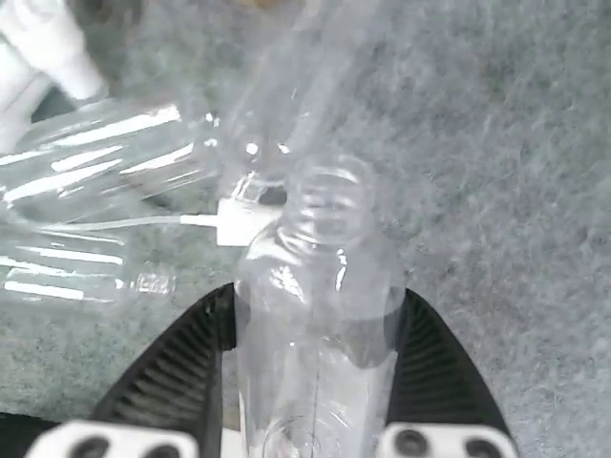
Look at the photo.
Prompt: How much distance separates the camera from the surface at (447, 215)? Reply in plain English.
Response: Looking through the camera, the surface at (447, 215) is about 20.9cm away.

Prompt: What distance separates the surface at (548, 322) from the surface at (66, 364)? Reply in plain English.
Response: A string stretched from the surface at (548, 322) to the surface at (66, 364) would measure 26.3cm.

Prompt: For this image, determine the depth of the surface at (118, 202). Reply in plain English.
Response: From the lens, the surface at (118, 202) is about 20.5cm away.

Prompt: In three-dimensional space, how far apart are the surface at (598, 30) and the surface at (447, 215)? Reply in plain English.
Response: The 3D distance between the surface at (598, 30) and the surface at (447, 215) comes to 9.9cm.

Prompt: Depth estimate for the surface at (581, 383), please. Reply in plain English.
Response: From the lens, the surface at (581, 383) is about 24.6cm away.

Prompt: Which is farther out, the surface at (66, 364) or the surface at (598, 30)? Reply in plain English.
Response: Of the surface at (66, 364) and the surface at (598, 30), the one sitting further away is the surface at (66, 364).

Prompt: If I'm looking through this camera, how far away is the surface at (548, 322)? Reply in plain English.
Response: The surface at (548, 322) is at a depth of 23.1cm.

